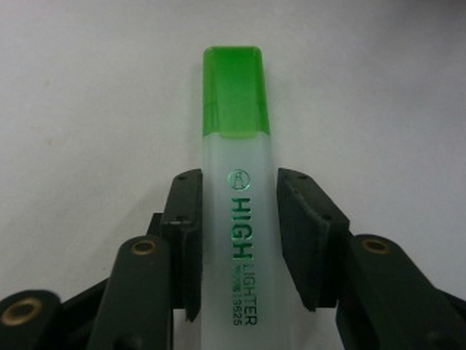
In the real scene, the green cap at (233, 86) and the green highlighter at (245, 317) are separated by 3in, point to point.
